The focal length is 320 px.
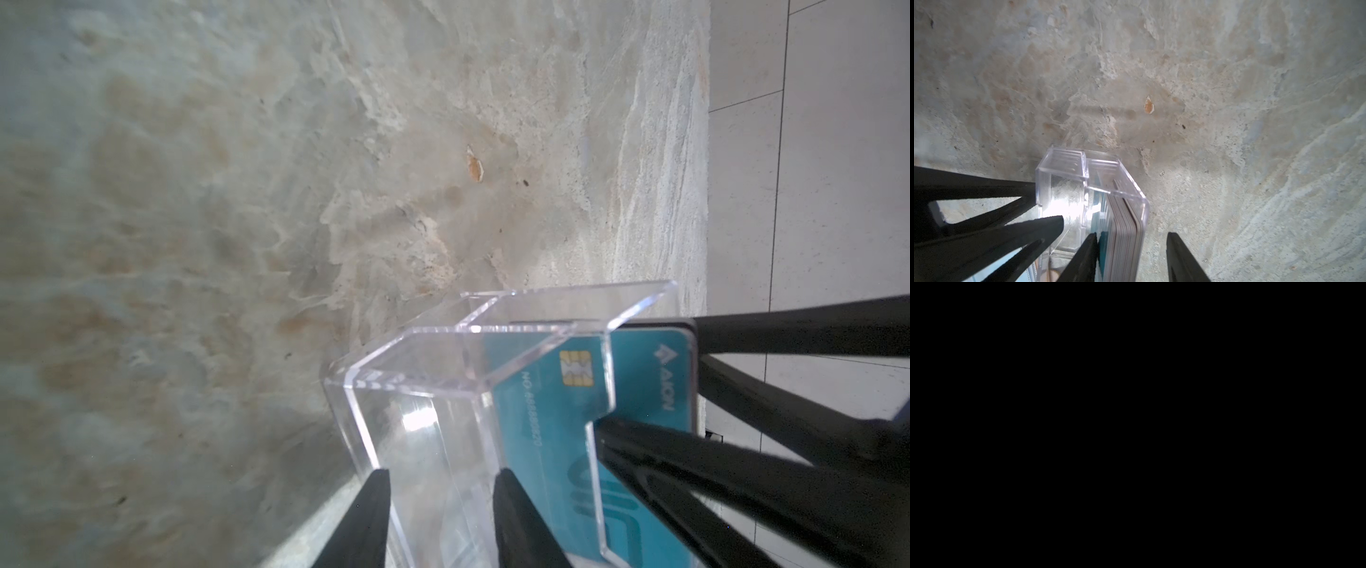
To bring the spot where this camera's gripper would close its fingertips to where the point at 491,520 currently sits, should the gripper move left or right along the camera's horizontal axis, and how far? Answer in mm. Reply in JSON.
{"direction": "right", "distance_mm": 21}

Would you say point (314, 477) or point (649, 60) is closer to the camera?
point (314, 477)

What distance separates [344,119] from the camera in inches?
3.43

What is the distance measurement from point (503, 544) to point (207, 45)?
0.13 metres

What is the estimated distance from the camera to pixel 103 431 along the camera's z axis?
6.2 cm

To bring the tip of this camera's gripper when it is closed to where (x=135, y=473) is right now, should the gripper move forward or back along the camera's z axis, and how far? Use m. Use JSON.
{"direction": "back", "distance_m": 0.030}

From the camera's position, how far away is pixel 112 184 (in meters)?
0.06

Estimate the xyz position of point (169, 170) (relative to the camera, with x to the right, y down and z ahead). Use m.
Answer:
(-0.056, -0.025, 0.066)

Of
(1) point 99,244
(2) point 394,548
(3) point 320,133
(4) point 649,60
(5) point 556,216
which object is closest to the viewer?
(1) point 99,244

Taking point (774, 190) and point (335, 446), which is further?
point (774, 190)

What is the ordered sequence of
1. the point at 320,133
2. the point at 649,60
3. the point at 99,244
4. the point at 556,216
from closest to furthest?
the point at 99,244 < the point at 320,133 < the point at 556,216 < the point at 649,60

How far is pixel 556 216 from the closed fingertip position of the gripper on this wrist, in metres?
0.12

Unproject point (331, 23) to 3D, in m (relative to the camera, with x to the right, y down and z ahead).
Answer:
(-0.029, -0.068, 0.083)

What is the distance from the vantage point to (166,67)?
0.06 metres

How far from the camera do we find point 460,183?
0.12 metres

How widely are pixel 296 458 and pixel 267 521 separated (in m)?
0.01

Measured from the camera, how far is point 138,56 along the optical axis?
0.202ft

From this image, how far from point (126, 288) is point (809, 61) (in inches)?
22.03

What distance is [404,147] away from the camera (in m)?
0.10

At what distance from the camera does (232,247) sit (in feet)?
0.24

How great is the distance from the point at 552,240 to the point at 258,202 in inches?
4.99

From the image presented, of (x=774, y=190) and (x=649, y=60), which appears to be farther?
(x=774, y=190)

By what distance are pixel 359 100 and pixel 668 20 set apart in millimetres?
281

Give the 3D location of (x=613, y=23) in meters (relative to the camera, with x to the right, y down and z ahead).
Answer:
(0.099, -0.148, 0.182)

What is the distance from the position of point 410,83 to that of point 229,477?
114mm

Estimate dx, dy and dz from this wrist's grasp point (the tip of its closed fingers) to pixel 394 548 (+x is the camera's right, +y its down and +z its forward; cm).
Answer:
(-1.6, 2.7, 1.0)

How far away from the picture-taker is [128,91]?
6.1 cm
